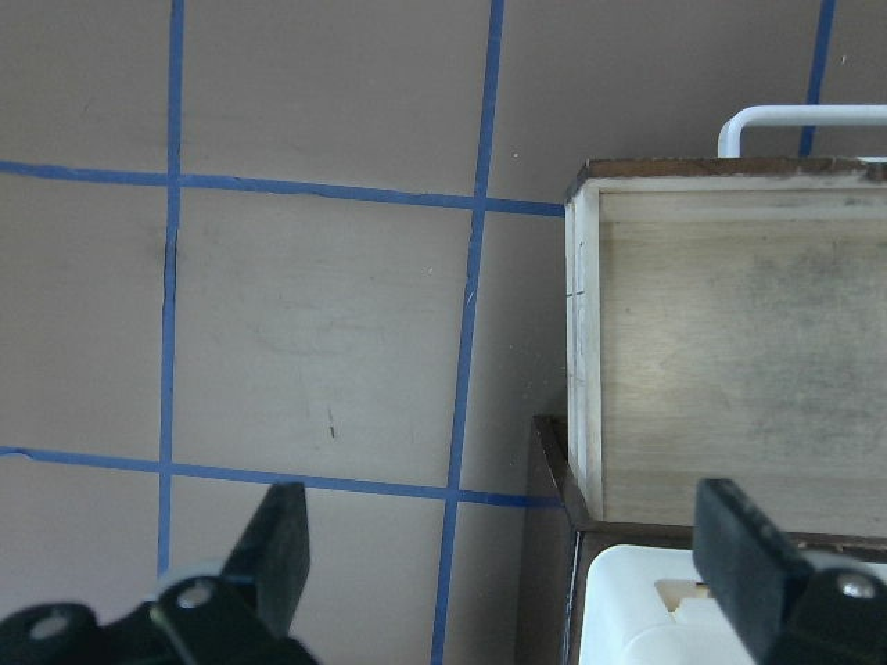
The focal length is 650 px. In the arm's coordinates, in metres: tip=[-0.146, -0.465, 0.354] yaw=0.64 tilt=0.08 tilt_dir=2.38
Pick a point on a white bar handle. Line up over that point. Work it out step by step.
White bar handle: pixel (790, 114)
Where the gripper would land: (486, 323)
Gap right in the image ≈ 0.166 m
Gap up in the image ≈ 0.127 m
Image right, in the arm's axes = (cos(yaw), sin(yaw)) = (cos(0.64), sin(0.64)) = (0.802, 0.597)
Image up, in the arm's axes = (-sin(yaw), cos(yaw)) = (-0.597, 0.802)
Move = gap right × image right + gap up × image up = 0.166 × (0.802, 0.597) + 0.127 × (-0.597, 0.802) = (0.057, 0.201) m
Goal = tip + move = (-0.146, -0.465) + (0.057, 0.201) = (-0.089, -0.264) m
Distance to move = √(0.057² + 0.201²) = 0.209 m
Lined up already (within 0.02 m)? 0.209 ≥ 0.02, so no
